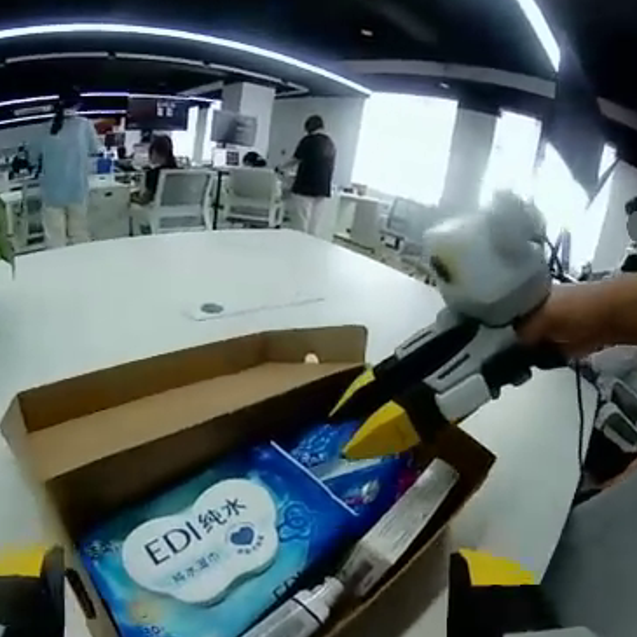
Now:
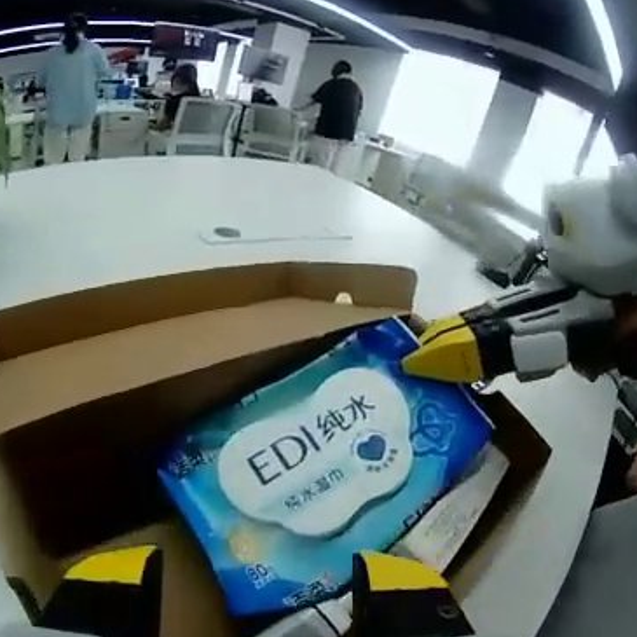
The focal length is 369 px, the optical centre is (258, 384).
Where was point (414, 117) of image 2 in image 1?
[382, 162]
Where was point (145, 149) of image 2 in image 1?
[130, 224]
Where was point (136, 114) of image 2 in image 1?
[118, 188]
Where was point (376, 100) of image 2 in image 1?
[346, 150]
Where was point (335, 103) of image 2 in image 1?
[312, 160]
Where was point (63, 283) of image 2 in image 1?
[74, 364]
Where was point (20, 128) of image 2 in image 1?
[9, 207]
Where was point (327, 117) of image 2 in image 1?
[304, 175]
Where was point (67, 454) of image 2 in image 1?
[98, 494]
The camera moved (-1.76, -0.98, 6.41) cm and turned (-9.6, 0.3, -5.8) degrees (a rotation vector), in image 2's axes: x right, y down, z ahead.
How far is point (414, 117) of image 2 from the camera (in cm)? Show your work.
Same point in image 1: (382, 162)
Lens distortion: too large to triangulate
Depth by eye ~ 363.6 cm
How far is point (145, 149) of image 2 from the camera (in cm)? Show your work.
Same point in image 1: (130, 224)
Lens distortion: too large to triangulate
Depth by eye ~ 241.0 cm
